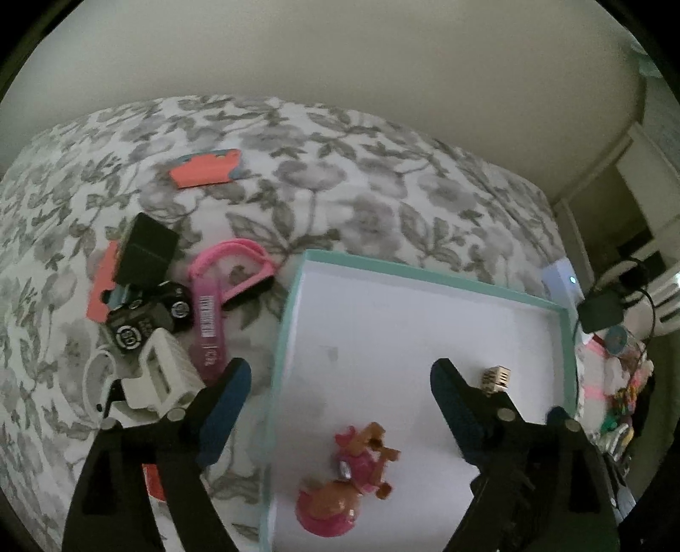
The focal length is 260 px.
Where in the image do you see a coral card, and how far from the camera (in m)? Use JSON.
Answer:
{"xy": [208, 168], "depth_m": 0.203}

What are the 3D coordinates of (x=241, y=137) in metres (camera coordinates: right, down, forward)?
(-0.113, -0.179, 0.248)

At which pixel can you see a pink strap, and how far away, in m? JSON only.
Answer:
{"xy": [221, 297], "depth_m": 0.163}

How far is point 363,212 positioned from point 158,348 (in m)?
0.199

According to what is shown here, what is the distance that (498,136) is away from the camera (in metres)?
0.322

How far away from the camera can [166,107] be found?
25.8 cm

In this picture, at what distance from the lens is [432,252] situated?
235 mm

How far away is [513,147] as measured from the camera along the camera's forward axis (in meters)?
0.331

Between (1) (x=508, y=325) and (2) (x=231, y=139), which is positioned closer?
(1) (x=508, y=325)

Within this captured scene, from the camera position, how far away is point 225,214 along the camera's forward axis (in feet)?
0.676

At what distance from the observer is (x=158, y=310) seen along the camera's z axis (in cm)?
14.2

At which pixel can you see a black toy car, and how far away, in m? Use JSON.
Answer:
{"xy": [144, 319], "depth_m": 0.135}

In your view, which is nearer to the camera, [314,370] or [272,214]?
[314,370]

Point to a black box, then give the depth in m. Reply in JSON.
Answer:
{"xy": [146, 254], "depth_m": 0.150}

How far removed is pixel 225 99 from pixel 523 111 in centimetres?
46.2

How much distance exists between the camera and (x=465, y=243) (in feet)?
0.804

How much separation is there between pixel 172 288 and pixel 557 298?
15.81 inches

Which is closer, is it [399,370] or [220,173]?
[399,370]

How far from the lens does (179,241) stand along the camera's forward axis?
0.190 metres

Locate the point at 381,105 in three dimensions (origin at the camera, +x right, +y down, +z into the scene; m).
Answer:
(0.066, -0.287, 0.323)
